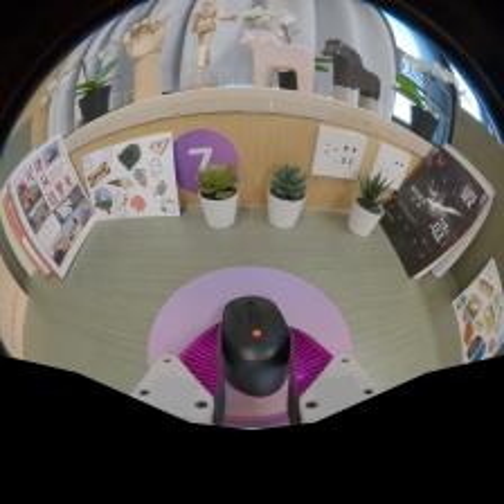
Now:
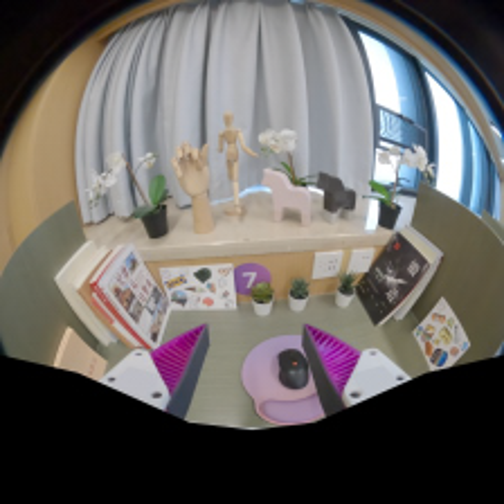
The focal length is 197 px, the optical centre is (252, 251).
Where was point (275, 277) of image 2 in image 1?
[246, 161]
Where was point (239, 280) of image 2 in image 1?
[183, 162]
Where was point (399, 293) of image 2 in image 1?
[451, 229]
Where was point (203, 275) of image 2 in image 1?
[130, 157]
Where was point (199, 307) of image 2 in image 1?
[127, 213]
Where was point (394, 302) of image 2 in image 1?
[444, 243]
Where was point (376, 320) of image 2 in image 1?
[411, 270]
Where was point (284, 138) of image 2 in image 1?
[278, 13]
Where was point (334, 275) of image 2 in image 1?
[349, 177]
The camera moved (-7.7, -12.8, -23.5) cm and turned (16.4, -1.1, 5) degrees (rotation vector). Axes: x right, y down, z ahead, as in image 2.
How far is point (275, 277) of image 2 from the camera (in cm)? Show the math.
Match in image 1: (246, 161)
Lens distortion: too large to triangulate
Depth by eye ≈ 55.3 cm
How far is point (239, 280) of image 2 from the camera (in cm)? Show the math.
Match in image 1: (183, 162)
Lens distortion: too large to triangulate
Depth by eye ≈ 54.9 cm
